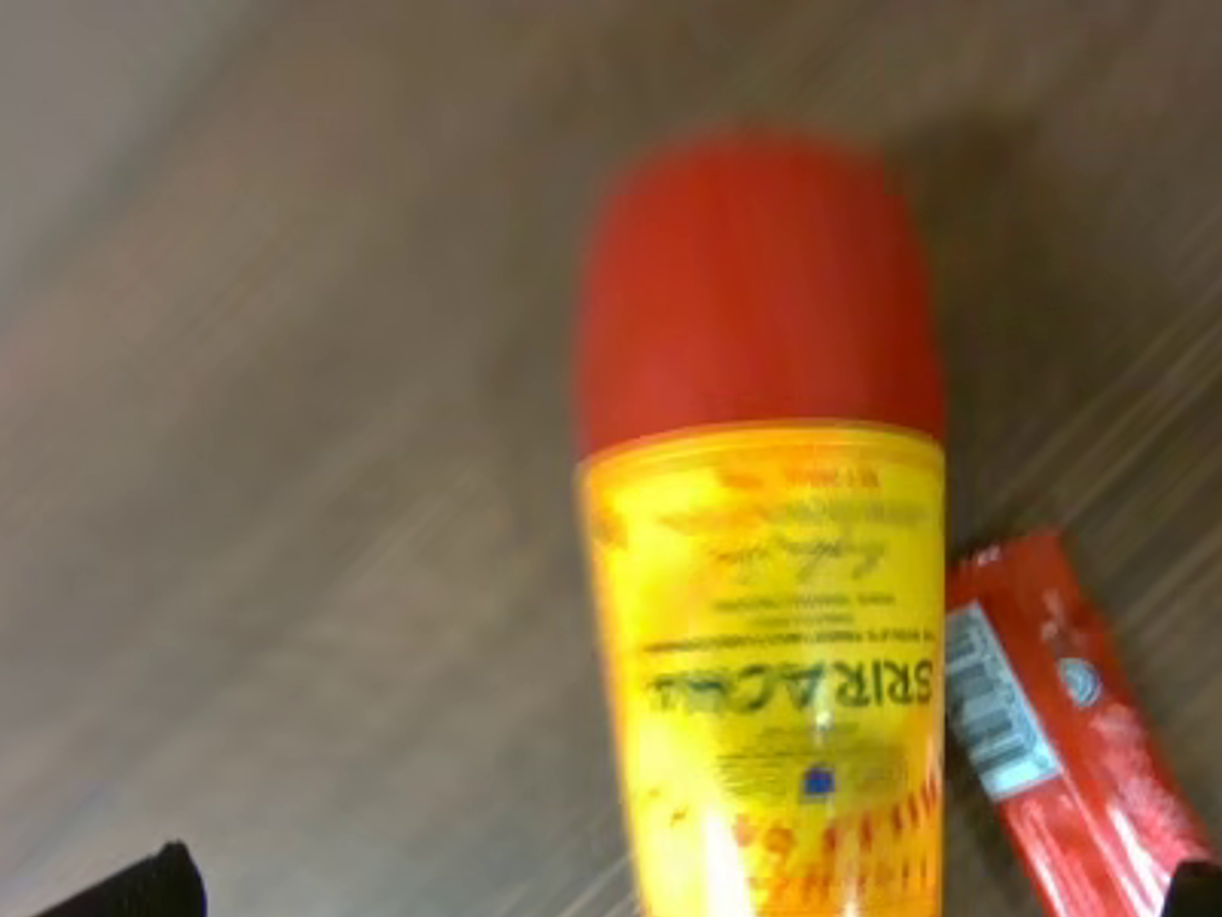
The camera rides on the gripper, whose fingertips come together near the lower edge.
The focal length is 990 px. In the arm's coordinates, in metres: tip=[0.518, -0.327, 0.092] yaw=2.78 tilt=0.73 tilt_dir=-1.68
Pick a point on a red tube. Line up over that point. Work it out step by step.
Red tube: at (760, 364)
Spot straight below the gripper: (764, 880)
Error right in the image ~ 0.003 m
Error up in the image ~ 0.078 m
Image right, in the arm's axes = (cos(yaw), sin(yaw)) = (cos(2.78), sin(2.78)) = (-0.935, 0.354)
Image up, in the arm's axes = (-sin(yaw), cos(yaw)) = (-0.354, -0.935)
Move = error right * image right + error up * image up = 0.003 * (-0.935, 0.354) + 0.078 * (-0.354, -0.935) = (-0.030, -0.072) m
Goal = tip + move = (0.518, -0.327) + (-0.030, -0.072) = (0.488, -0.399) m
Distance to move = sqrt((-0.030)**2 + (-0.072)**2) = 0.078 m
Lined up already (within 0.02 m)? 0.078 >= 0.02, so no
